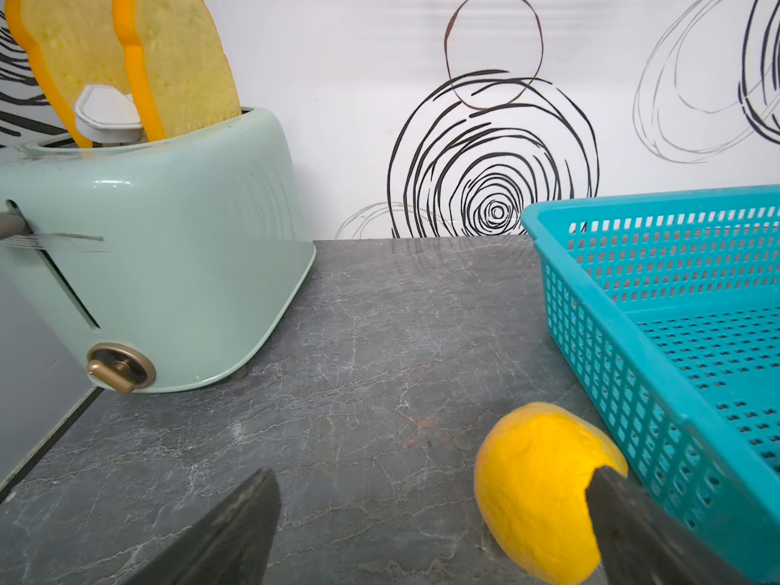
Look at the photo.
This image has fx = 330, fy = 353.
What planar move lines the claw up with the yellow peach at <534, 486>, no forward motion? Give it in millimeters. Tell me briefly. Answer: 44 mm right and 43 mm down, roughly.
how much to nudge the hand left or right for the teal basket at <677, 201>
Give it in millimeters. Tell me briefly. Answer: 220 mm right, approximately.
What is the projected distance from the fingertips to the teal basket at <677, 201> along the approach direction? Give it in millimeters. Tell me briefly. Answer: Still 234 mm.
How far ahead of the fingertips, along the gripper's axis, is the yellow peach at <534, 486>? Give it in millimeters. Tell me briefly. Answer: 28 mm more.
Vertical offset of the teal basket at <677, 201> w.r.t. gripper axis, end-effector frame. Give it in millimeters. Tell me briefly. Answer: You need 27 mm up.
